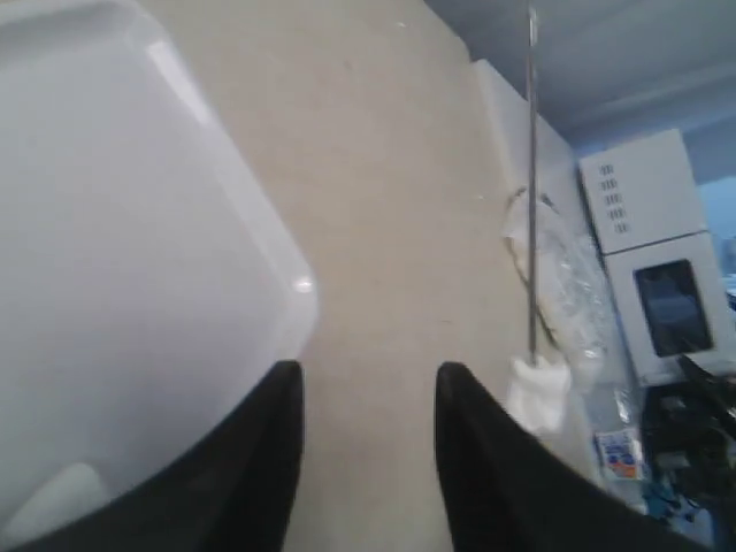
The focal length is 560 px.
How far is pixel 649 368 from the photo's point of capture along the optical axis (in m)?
1.502

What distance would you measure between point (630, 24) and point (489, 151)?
0.594 m

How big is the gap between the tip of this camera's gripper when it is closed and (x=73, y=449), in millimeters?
124

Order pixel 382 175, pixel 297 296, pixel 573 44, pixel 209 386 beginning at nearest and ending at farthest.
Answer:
pixel 209 386 → pixel 297 296 → pixel 382 175 → pixel 573 44

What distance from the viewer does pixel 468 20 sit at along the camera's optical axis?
1.035 meters

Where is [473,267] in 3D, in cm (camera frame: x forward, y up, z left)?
(61.6, -1.9, -11.6)

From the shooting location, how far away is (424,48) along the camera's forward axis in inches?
27.96

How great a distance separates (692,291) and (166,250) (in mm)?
1496

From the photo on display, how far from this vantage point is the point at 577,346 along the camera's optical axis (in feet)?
2.600

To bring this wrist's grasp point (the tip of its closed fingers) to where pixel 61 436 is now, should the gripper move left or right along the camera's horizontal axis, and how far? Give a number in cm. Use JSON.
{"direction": "left", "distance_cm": 10.0}

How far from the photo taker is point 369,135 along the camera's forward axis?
19.08 inches

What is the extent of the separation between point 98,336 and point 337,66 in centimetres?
32.8

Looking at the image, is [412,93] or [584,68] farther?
[584,68]

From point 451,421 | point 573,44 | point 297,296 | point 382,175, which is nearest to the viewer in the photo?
point 451,421

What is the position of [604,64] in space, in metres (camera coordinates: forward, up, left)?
(1.344, 0.436, -0.559)

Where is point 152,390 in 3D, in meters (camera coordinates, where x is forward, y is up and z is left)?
(0.221, -0.054, 0.083)

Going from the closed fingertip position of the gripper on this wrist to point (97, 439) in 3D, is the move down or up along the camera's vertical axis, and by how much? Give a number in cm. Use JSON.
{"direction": "down", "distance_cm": 3.3}

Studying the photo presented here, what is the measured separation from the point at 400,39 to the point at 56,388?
54.9 centimetres

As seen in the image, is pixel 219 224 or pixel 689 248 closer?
pixel 219 224

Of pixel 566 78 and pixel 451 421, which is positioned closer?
pixel 451 421

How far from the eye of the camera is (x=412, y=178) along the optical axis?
54.1 centimetres

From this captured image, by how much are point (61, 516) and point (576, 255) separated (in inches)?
30.04

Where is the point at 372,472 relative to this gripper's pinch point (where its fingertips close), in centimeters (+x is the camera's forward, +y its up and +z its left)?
(21.9, -10.0, -0.2)

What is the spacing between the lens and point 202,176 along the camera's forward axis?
0.920 feet

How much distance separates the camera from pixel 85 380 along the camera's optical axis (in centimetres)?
19.8

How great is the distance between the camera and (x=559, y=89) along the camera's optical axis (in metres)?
1.425

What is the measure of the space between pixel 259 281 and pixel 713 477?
4.941 feet
